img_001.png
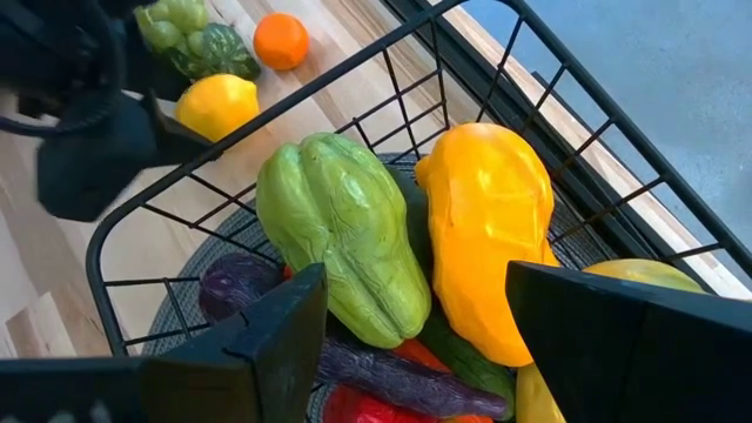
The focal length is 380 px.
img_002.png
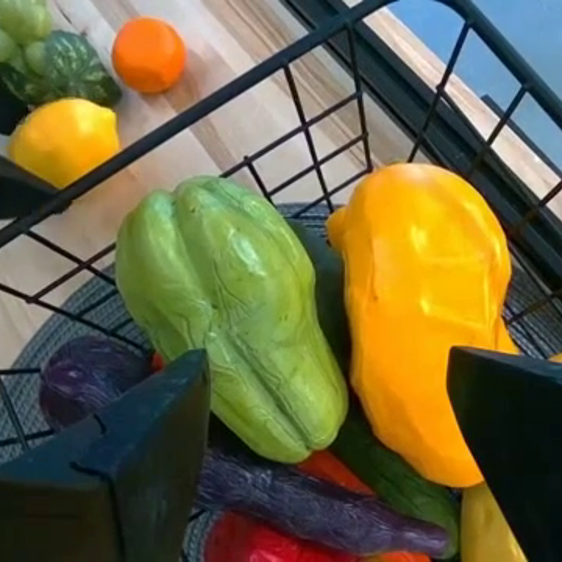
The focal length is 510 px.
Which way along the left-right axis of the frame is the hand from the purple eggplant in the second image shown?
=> Right.
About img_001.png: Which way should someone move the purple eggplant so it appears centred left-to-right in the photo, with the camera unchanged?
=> Right.
